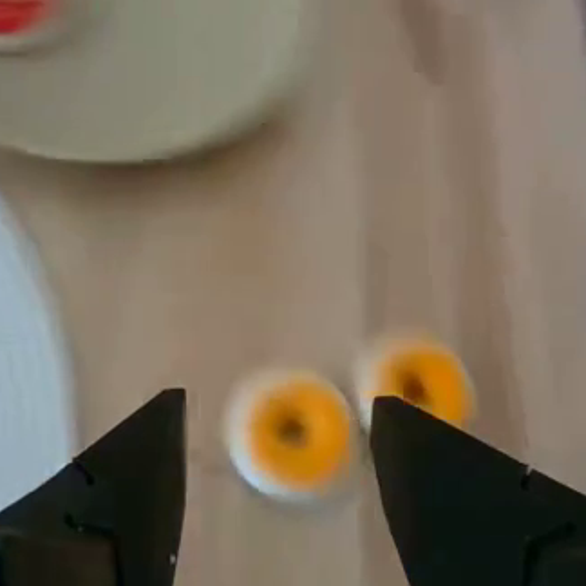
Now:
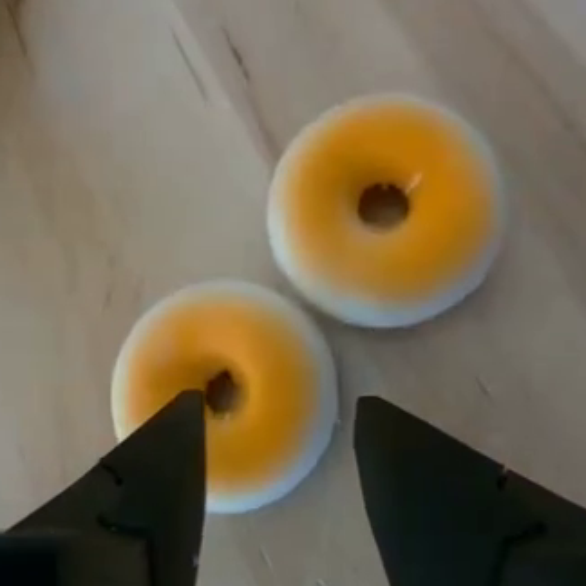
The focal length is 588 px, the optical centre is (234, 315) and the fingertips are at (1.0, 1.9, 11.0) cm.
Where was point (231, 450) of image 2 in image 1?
[290, 462]
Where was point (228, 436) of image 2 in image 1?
[287, 455]
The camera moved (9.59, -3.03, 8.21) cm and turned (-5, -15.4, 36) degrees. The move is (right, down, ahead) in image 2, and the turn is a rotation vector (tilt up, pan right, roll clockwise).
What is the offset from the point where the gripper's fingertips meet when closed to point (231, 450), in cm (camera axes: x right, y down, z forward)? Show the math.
Match in image 1: (290, 462)
Lens distortion: small
Corrected for the turn = (290, 462) rotated by (5, 15.4, -36) degrees = (513, 306)
Shift in x = 513 - 231 = 282 px
Pixels from centre = 513 - 234 = 279 px
Depth = (focal length * move right - pixels from centre * move ahead) / shift = (588 * 9.59 - 279 * 8.21) / 282 = (5638.92 - 2290.59) / 282 = 3348.33 / 282 = 11.9 cm
Right of the camera = (x - centre x) * depth / focal length = (231 - 234) * 11.9 / 588 = -0.1 cm
Down from the camera = (y - centre y) * depth / focal length = (450 - 315) * 11.9 / 588 = 2.7 cm
Offset = (right, down, depth) - fingertips = (-0.1, 2.7, 11.9) - (1.0, 1.9, 11.0) = (-1.1, 0.8, 0.9) cm
Between the fingers? maybe
